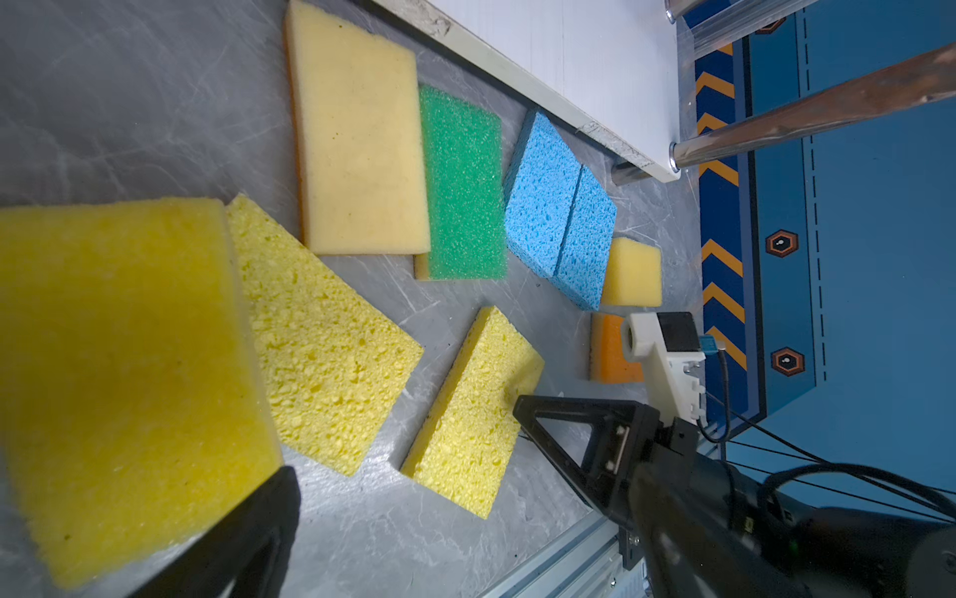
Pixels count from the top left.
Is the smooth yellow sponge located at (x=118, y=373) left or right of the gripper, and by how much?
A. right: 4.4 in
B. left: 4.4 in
B.
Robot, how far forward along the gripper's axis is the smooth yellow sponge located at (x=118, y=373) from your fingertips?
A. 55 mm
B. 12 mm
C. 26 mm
C.
